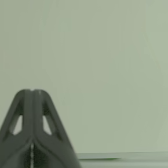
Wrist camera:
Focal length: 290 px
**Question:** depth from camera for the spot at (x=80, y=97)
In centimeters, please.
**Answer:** 78.9 centimeters

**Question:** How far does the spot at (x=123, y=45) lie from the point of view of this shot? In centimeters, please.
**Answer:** 71.3 centimeters

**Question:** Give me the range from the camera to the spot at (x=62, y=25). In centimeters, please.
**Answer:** 66.4 centimeters

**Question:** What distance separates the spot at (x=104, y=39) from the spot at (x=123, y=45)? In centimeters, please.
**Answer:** 5.0 centimeters

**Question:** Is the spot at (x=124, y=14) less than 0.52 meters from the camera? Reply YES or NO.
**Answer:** NO

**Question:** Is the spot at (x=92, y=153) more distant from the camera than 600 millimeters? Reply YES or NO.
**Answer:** YES

